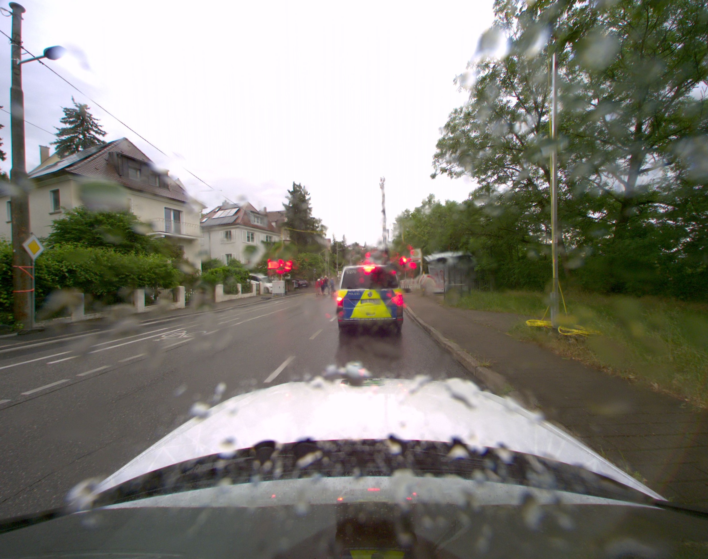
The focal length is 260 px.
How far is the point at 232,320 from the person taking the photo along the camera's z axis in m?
10.0

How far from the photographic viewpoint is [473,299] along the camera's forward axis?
12.2 metres

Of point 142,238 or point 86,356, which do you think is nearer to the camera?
point 86,356

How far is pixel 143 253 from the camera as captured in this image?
14746 millimetres

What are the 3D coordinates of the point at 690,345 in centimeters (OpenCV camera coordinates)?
(498, 101, 398)

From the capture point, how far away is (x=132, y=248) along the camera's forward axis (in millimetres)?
14540

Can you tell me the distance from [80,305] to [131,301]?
7.37ft

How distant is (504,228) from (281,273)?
18.0m

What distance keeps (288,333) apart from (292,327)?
2.91 feet

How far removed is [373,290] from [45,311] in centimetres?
1073

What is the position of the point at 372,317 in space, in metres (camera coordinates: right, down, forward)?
(0.35, 1.06, 7.10)

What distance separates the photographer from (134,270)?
11423 millimetres

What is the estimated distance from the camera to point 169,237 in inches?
861

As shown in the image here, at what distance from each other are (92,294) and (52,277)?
5.06 feet

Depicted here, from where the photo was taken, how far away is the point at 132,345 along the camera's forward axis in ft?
20.4

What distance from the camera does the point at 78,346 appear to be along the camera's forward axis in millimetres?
6225

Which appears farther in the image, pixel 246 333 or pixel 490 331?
pixel 246 333

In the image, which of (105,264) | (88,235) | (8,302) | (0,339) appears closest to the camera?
(0,339)

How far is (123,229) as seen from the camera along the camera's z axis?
1449cm

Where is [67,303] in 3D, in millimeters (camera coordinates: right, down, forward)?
(-10468, 904, 9499)

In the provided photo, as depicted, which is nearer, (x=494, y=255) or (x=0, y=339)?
(x=0, y=339)

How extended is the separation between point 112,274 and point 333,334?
33.0 feet

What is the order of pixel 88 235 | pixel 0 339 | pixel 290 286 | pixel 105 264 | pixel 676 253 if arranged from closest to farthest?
pixel 0 339, pixel 676 253, pixel 105 264, pixel 88 235, pixel 290 286
